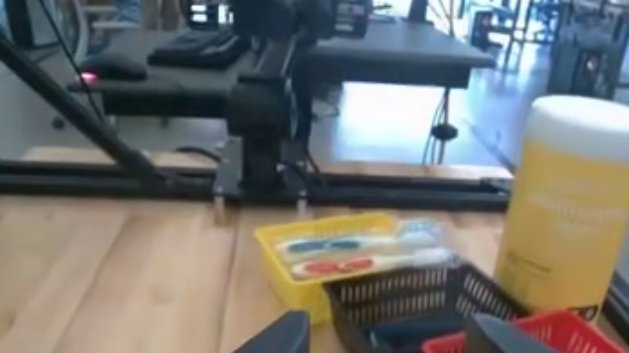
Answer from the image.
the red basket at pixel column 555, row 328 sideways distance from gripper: right by 16.9 centimeters
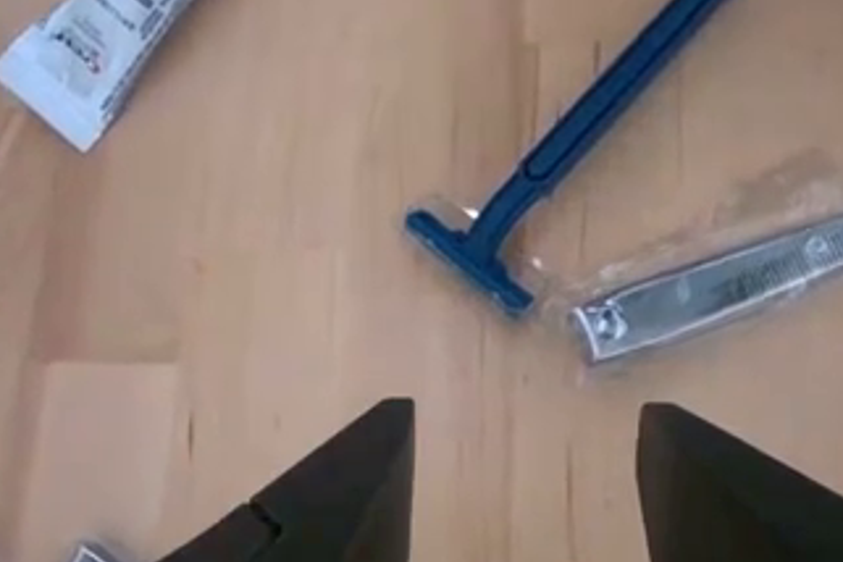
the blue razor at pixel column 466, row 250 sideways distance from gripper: left by 1.0 centimeters
